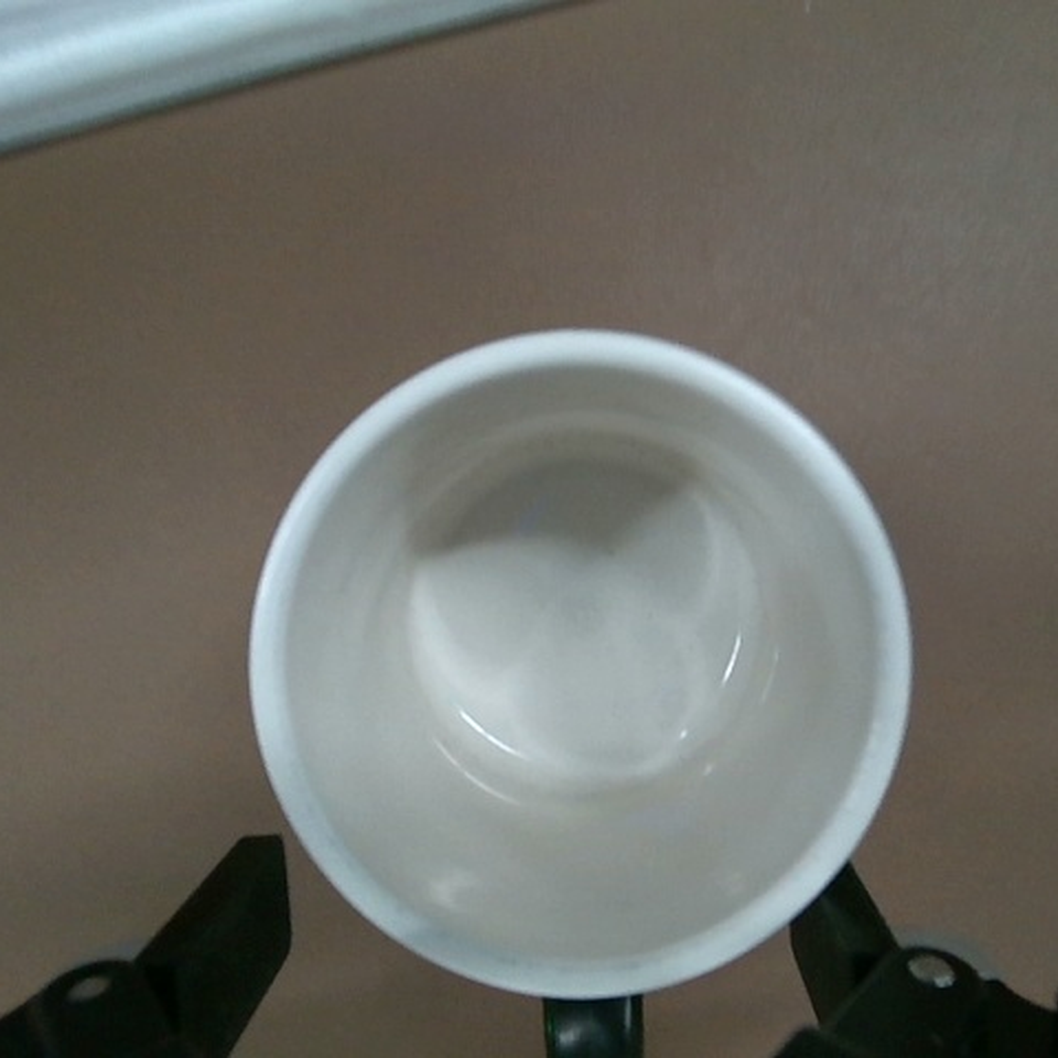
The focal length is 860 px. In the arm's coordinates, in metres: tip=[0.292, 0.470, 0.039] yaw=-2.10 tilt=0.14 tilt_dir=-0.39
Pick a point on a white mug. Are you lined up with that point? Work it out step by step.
White mug: pixel (578, 660)
Spot straight below the gripper: (539, 843)
Offset right in the image ≈ 0.007 m
Offset up in the image ≈ 0.033 m
Image right, in the arm's axes = (cos(yaw), sin(yaw)) = (cos(-2.10), sin(-2.10)) = (-0.505, -0.863)
Image up, in the arm's axes = (-sin(yaw), cos(yaw)) = (0.863, -0.505)
Move = offset right · image right + offset up · image up = 0.007 · (-0.505, -0.863) + 0.033 · (0.863, -0.505) = (0.025, -0.023) m
Target = tip + move = (0.292, 0.470) + (0.025, -0.023) = (0.317, 0.447) m
Distance to move = √(0.025² + (-0.023)²) = 0.034 m
Lined up (within 0.02 m)? 0.034 ≥ 0.02, so no
